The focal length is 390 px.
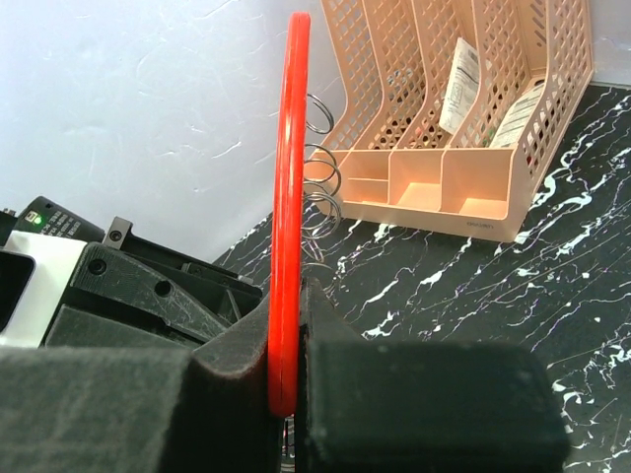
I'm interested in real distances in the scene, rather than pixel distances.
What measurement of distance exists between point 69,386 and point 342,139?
675mm

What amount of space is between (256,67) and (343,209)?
29.7cm

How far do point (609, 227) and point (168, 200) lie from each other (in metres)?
0.664

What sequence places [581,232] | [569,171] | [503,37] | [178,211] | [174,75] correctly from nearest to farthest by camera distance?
[581,232]
[569,171]
[503,37]
[174,75]
[178,211]

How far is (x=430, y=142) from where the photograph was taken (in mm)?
592

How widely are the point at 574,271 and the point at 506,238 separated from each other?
0.256ft

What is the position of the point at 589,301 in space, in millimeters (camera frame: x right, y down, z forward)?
(258, 58, 362)

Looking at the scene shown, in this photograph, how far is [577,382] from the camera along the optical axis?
0.326 metres

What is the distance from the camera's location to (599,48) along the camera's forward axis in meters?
0.521

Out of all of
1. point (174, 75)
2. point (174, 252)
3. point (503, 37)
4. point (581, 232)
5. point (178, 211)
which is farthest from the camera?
point (178, 211)

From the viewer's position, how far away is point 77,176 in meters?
0.637

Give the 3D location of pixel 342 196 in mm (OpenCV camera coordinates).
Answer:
(40, -66, 592)

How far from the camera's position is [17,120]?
570mm

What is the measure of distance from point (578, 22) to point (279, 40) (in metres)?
0.442

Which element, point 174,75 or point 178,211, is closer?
point 174,75

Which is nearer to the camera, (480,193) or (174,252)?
(174,252)

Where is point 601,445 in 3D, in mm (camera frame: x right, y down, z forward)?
(218, 157, 293)

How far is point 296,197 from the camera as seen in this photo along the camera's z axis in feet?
0.283

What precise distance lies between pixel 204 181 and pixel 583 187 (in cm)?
59.4

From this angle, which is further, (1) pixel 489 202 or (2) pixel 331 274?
(2) pixel 331 274

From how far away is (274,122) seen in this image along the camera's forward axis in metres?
0.732

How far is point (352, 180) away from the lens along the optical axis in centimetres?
58.6

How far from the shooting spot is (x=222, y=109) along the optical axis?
0.684 meters
